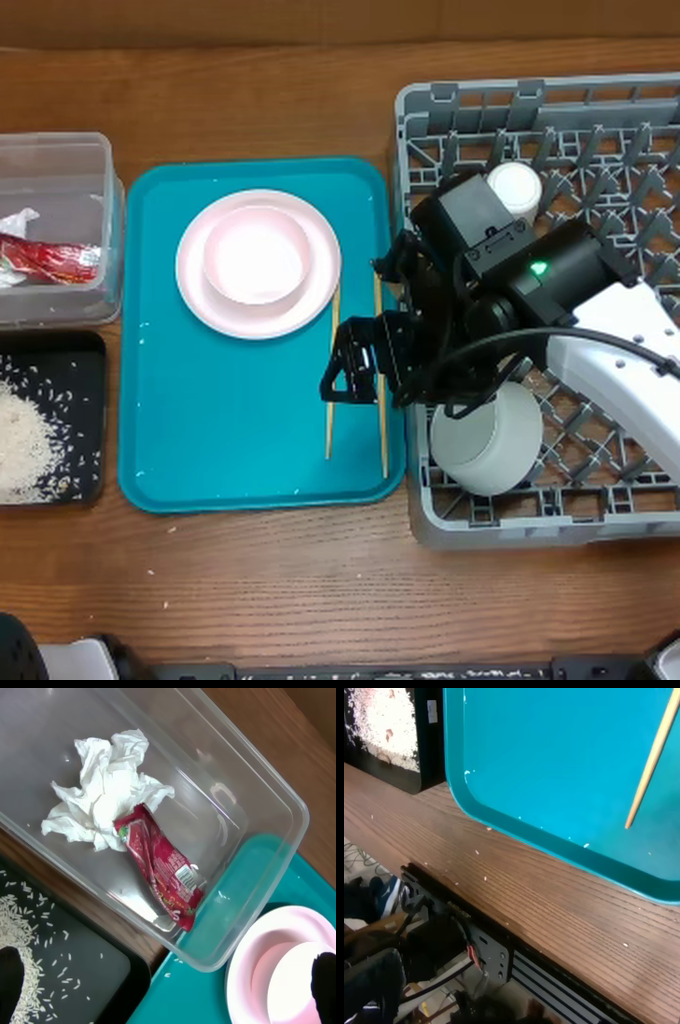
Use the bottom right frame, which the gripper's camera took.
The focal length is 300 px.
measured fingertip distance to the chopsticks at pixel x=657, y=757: 18.3 cm
